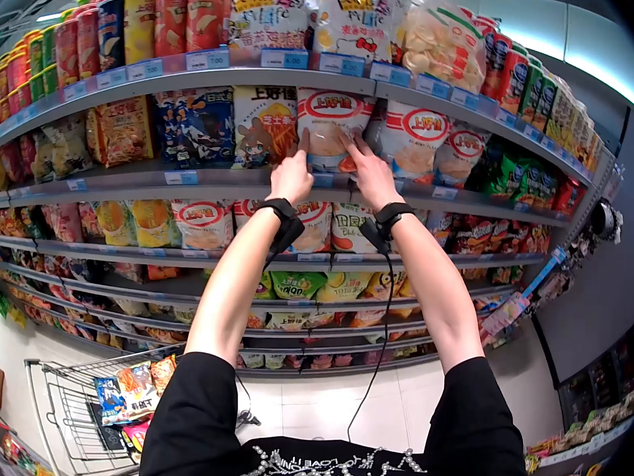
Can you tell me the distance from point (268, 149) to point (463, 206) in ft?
1.97

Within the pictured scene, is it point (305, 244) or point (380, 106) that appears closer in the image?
point (380, 106)

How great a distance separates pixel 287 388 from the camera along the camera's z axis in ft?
4.39

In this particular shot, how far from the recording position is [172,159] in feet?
1.78

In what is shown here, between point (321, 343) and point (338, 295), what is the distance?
1.734ft

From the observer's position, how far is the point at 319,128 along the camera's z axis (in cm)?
45.2

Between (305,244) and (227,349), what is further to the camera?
(305,244)

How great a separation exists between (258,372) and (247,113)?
1346 millimetres

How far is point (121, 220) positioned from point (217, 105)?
0.42 meters

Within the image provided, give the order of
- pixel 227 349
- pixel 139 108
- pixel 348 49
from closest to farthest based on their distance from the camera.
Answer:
pixel 227 349 < pixel 348 49 < pixel 139 108

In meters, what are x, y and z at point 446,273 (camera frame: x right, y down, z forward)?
(0.178, 0.049, 0.309)

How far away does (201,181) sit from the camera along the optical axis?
1.631 feet

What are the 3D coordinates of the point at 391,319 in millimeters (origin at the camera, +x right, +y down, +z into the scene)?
(394, 420, 1224)

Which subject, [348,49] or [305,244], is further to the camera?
[305,244]

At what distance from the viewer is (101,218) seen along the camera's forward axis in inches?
19.82

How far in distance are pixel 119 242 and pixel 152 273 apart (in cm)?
24.1

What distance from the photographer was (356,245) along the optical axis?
69.1cm

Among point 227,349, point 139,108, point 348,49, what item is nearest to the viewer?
point 227,349

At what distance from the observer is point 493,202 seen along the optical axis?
2.167 ft

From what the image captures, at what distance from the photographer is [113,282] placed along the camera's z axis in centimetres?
77.2

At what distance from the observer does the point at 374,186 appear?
42.9cm

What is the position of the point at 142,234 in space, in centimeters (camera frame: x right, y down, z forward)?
(-48.2, -0.7, 57.3)

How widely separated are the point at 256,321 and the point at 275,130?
0.76m
